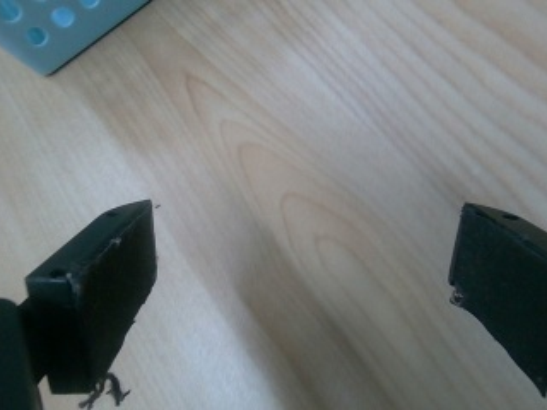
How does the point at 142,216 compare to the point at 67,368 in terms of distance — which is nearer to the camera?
the point at 67,368

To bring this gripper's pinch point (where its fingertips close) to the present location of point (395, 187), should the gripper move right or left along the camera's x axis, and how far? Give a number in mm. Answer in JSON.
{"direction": "right", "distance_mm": 40}

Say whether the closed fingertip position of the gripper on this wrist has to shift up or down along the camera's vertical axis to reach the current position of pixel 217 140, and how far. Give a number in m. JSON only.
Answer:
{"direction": "up", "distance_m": 0.034}

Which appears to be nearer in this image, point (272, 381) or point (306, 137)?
point (272, 381)

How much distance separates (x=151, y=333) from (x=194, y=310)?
0.75 inches

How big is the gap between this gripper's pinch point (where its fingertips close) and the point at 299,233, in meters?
0.032

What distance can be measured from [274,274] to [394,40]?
113 mm

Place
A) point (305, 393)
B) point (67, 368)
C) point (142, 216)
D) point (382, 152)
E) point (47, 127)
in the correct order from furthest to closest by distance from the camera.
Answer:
point (47, 127) > point (382, 152) > point (305, 393) > point (142, 216) > point (67, 368)

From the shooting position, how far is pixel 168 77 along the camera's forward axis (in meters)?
0.174

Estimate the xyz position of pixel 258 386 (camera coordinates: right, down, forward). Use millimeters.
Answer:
(-5, 64, 131)

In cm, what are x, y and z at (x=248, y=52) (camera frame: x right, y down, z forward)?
(-1.1, -7.1, 17.2)

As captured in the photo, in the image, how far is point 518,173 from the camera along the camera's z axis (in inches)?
5.46

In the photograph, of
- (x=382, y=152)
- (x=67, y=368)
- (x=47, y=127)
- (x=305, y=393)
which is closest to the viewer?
(x=67, y=368)

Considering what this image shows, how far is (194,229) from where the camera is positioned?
151 millimetres

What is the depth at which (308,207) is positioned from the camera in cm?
14.7

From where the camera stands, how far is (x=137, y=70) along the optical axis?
0.178m

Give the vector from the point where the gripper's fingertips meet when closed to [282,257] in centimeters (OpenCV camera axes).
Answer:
(-0.3, 1.4, 3.0)

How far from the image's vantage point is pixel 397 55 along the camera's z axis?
0.160 m

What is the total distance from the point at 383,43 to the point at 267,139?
6.6 centimetres

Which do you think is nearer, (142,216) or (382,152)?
(142,216)

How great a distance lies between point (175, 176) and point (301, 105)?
6.2 centimetres

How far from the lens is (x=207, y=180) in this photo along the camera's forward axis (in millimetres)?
156

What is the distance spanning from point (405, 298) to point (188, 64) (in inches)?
5.48

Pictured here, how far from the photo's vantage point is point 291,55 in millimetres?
168

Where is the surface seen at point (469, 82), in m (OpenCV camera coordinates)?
(0.079, -0.050, 0.151)

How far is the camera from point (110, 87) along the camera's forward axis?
7.01 inches

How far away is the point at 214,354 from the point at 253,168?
0.074 meters
